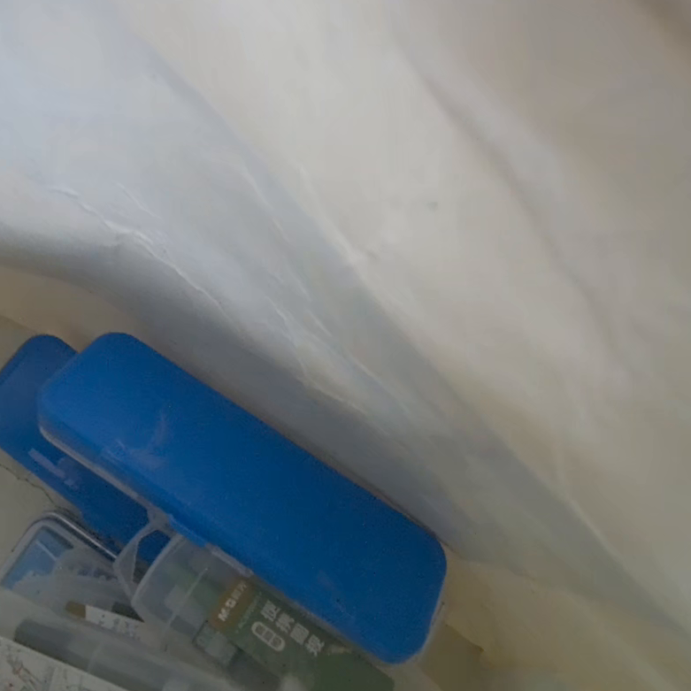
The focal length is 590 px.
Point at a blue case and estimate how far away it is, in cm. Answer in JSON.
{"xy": [246, 493], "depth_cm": 21.2}
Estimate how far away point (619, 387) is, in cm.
6.2
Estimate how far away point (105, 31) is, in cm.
10.6
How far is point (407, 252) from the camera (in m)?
0.078
